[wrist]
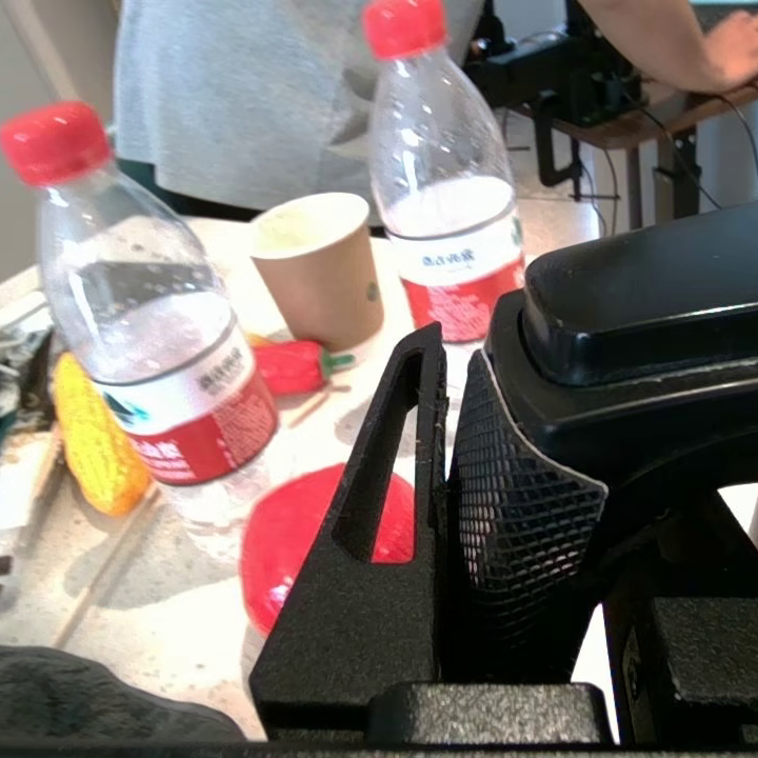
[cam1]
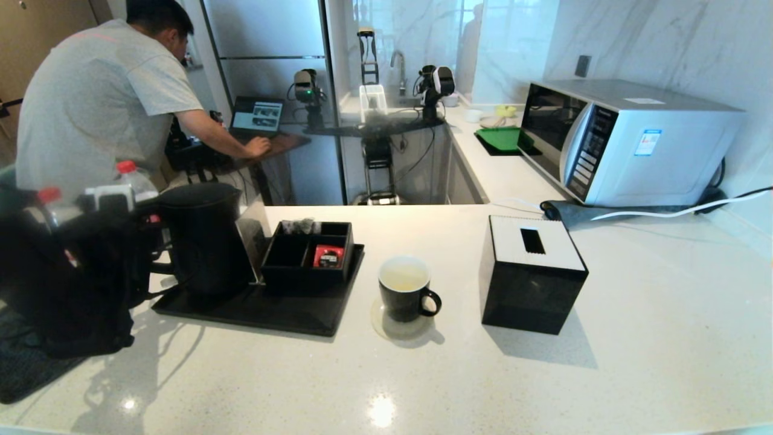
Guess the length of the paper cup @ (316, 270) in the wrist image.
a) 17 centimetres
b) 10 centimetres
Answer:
b
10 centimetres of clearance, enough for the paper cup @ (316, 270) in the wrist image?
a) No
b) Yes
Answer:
b
